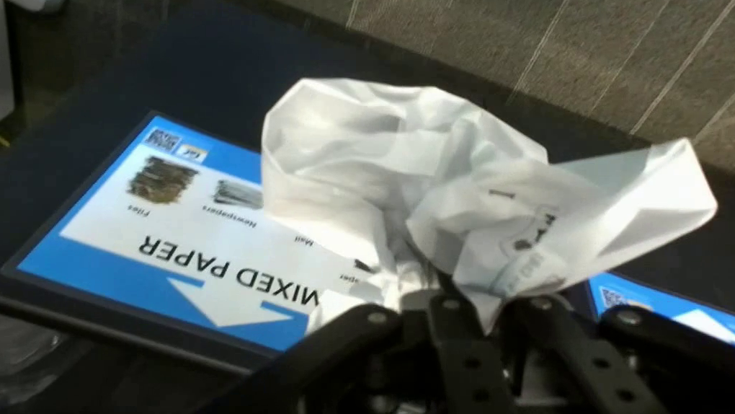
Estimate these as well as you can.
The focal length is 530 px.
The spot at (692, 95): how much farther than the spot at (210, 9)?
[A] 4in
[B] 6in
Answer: B
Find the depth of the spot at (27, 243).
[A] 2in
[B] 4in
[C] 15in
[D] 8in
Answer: C
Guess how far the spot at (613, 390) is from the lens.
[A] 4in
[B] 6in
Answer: A
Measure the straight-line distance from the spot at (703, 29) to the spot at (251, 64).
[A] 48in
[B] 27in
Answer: B
